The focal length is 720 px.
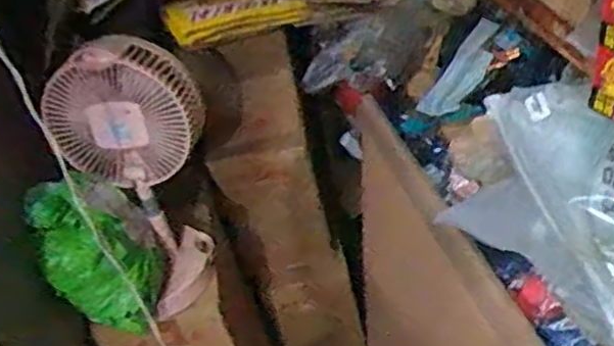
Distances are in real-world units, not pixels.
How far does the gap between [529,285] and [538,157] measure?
299 millimetres

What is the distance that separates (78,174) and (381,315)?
801mm

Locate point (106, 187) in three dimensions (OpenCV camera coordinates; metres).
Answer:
(-0.279, 0.024, 1.093)

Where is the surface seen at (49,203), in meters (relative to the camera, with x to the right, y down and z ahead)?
(-0.334, 0.045, 1.023)

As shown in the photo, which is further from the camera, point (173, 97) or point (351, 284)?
point (351, 284)

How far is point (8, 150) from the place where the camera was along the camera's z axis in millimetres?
951

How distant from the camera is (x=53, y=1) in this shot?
3.764 feet

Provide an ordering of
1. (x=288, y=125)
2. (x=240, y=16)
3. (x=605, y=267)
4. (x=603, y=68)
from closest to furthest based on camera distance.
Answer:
(x=603, y=68) → (x=605, y=267) → (x=240, y=16) → (x=288, y=125)

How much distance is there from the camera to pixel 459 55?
100.6 centimetres

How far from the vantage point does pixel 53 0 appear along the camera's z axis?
114.8 centimetres

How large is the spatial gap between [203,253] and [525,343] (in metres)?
0.550

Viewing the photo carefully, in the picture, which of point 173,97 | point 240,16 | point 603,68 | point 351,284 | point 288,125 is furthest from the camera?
point 351,284

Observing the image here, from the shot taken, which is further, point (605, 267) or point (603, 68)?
point (605, 267)

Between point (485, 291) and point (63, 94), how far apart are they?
1.981 ft

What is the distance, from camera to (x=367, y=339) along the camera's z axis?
1.627 m

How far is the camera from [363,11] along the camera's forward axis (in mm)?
1184

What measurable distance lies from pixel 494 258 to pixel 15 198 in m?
0.650

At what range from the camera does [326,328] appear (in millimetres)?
1634

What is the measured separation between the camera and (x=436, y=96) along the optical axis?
99.1cm

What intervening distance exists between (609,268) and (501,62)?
19.00 inches

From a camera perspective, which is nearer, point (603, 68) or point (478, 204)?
point (603, 68)

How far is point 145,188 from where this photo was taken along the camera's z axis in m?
1.094

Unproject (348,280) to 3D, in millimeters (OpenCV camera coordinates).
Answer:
(94, 237, 1576)
